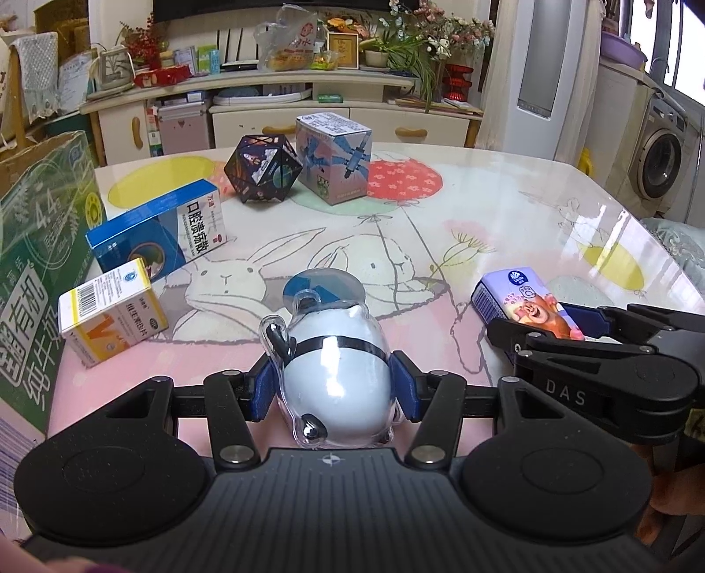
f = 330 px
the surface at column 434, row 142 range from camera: 121 centimetres.
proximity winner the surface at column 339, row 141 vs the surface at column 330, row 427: The surface at column 330, row 427.
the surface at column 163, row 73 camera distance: 88 centimetres.
